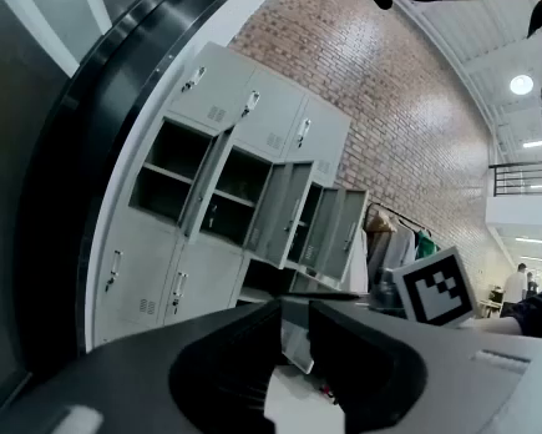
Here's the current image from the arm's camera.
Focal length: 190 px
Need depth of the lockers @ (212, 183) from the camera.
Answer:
About 54.2 cm from the camera.
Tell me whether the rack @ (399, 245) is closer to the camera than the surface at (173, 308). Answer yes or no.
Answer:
no
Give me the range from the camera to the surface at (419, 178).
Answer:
About 181.1 cm.
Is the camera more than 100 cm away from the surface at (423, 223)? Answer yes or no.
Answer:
yes
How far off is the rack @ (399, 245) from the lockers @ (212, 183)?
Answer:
Roughly 129.2 cm.
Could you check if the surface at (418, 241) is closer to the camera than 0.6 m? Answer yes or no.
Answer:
no
